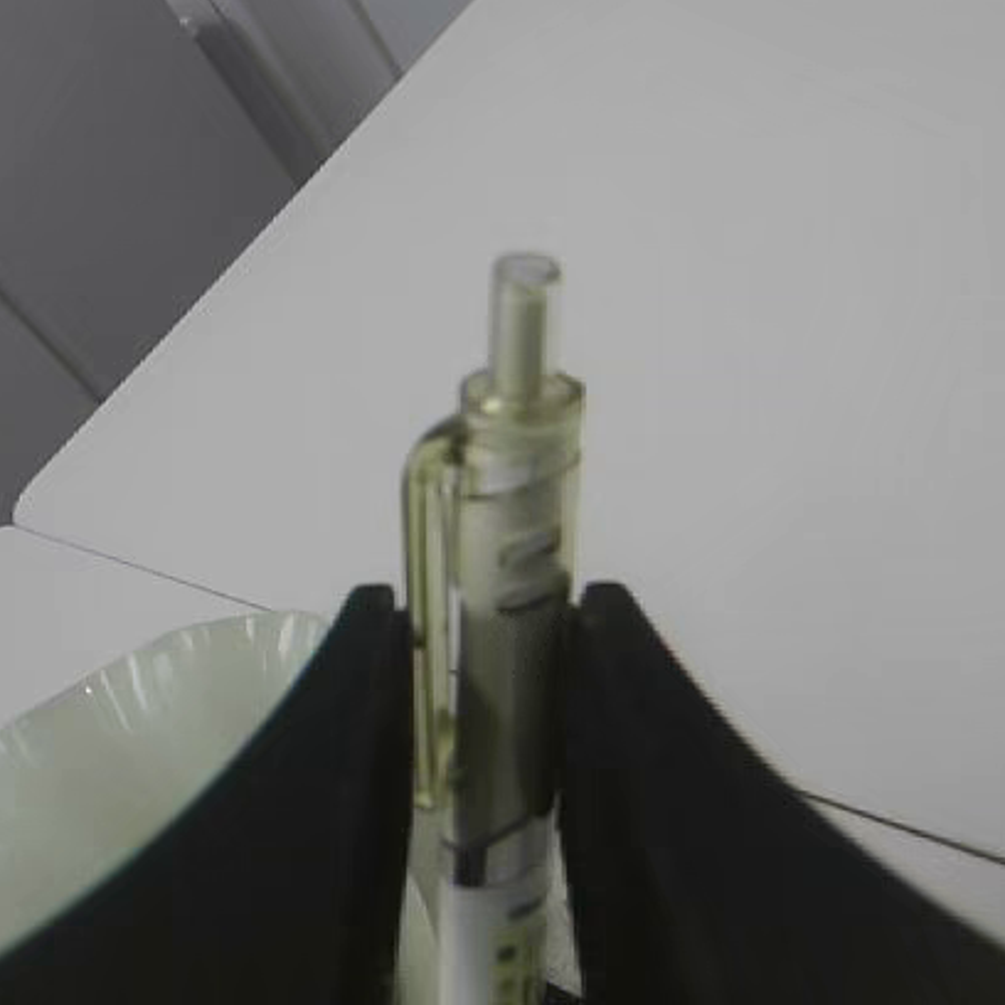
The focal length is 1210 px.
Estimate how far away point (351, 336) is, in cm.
63.8
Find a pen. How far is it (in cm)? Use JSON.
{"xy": [491, 476], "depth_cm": 10.0}
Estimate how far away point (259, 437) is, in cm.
60.9
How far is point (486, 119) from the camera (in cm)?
76.3
